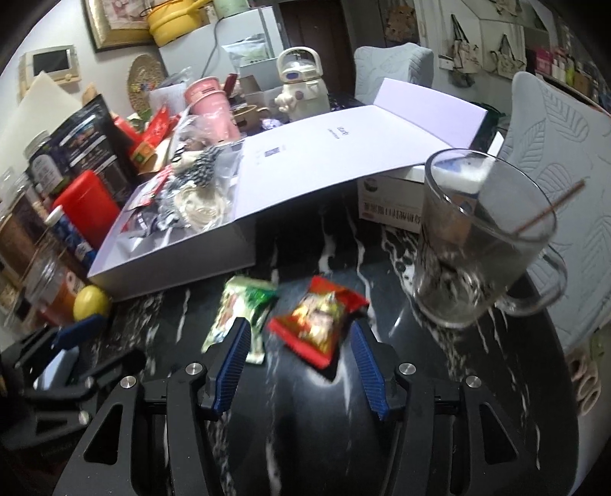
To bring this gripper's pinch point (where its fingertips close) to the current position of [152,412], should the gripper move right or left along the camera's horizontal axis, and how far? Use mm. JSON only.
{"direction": "left", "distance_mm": 56}

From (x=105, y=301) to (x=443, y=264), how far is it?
344mm

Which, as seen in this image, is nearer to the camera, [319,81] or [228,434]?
[228,434]

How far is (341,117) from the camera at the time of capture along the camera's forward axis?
0.291 m

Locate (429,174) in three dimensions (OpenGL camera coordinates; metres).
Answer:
(0.067, 0.044, -0.103)

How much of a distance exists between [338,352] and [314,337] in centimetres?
3.5

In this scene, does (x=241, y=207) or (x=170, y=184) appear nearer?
(x=241, y=207)

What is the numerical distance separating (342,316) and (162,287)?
8.16 inches

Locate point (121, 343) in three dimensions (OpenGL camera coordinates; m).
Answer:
(-0.209, -0.098, -0.202)

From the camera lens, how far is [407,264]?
20.0 cm

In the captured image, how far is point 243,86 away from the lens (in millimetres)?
459

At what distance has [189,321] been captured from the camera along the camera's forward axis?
207 millimetres

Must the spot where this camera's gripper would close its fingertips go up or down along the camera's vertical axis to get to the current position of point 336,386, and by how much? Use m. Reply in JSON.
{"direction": "down", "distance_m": 0.053}

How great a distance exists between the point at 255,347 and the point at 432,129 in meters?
0.280

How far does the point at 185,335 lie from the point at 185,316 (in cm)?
2.1

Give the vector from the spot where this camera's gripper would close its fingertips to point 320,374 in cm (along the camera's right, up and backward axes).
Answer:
(1.3, -4.7, -2.7)

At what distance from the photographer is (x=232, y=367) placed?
84mm

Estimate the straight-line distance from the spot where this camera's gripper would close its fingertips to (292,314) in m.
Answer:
0.030

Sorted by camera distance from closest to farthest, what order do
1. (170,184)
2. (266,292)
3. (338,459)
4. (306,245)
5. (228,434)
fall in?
(338,459), (228,434), (266,292), (306,245), (170,184)

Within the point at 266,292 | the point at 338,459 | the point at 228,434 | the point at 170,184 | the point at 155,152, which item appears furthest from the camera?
the point at 155,152

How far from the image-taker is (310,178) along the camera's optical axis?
7.74 inches

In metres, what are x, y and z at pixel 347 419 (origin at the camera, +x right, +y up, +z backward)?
(0.031, -0.108, -0.130)

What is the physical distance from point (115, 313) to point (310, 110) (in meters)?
0.505

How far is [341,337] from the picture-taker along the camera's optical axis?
17.2 cm

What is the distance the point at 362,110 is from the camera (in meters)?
0.299

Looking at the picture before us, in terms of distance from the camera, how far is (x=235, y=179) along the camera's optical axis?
0.927 ft

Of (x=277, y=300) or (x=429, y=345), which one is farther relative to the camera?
(x=277, y=300)
